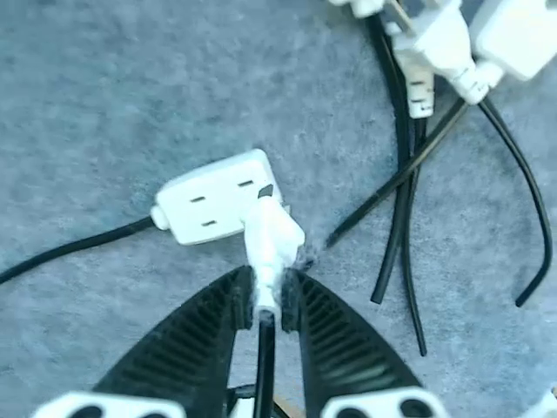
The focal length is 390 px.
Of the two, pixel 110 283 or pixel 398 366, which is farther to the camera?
pixel 110 283

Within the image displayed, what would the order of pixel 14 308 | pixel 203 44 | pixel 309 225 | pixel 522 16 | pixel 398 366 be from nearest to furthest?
pixel 398 366 < pixel 522 16 < pixel 203 44 < pixel 309 225 < pixel 14 308

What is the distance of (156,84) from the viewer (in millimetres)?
166

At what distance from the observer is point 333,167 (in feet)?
0.591

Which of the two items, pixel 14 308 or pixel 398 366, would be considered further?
pixel 14 308

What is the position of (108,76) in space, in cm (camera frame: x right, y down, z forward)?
(-7.5, -5.6, 16.4)

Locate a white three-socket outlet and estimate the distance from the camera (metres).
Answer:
(210, 205), 0.166 metres

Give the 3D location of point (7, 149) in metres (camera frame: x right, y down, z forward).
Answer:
(-0.127, -0.027, 0.177)

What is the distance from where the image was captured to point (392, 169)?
0.180 meters

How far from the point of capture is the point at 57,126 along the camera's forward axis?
0.568 ft

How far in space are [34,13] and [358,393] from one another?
7.06 inches

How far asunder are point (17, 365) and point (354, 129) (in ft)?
0.774

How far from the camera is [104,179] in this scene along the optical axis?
0.600ft

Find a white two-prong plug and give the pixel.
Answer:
(271, 236)

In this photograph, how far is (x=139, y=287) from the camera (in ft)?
0.683

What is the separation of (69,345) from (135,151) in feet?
0.415

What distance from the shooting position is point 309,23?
0.156m

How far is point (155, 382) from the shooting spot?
82 millimetres

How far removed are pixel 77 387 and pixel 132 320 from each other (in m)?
0.066
